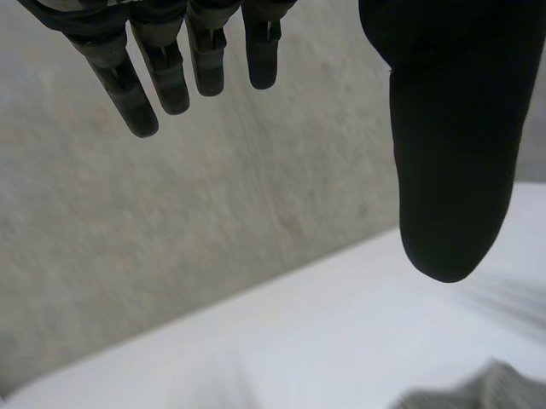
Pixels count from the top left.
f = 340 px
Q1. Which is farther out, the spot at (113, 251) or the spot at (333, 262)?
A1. spot at (333, 262)

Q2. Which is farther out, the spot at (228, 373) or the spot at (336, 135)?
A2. spot at (336, 135)

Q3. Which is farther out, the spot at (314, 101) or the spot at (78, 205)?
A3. spot at (314, 101)

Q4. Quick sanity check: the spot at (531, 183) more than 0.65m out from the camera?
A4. yes

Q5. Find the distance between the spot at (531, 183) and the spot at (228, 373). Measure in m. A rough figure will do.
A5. 0.87

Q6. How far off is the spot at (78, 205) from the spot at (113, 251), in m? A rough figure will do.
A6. 0.10

